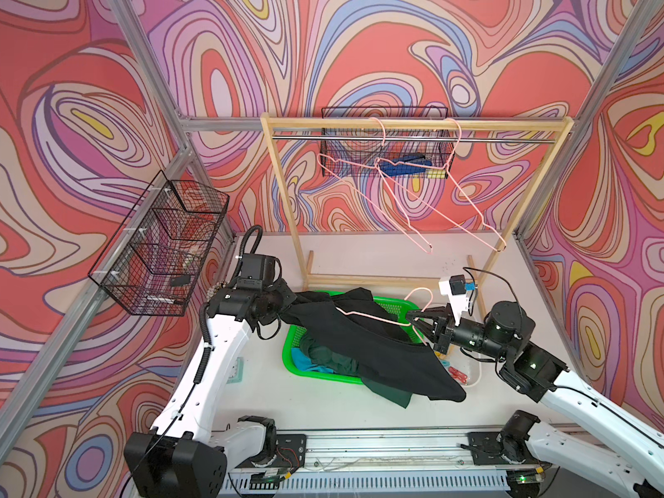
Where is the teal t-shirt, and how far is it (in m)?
(303, 362), 0.800 m
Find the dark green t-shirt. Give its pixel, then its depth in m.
(318, 355), 0.779 m
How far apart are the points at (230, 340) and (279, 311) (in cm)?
21.4
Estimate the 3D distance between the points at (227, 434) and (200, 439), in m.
0.18
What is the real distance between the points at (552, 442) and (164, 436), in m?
0.67
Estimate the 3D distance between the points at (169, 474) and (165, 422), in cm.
7.6
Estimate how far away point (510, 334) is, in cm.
51.2
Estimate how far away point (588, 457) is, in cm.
54.3
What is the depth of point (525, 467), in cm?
73.8
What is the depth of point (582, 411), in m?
0.47
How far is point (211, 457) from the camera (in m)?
0.41
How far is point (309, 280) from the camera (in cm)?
106.1
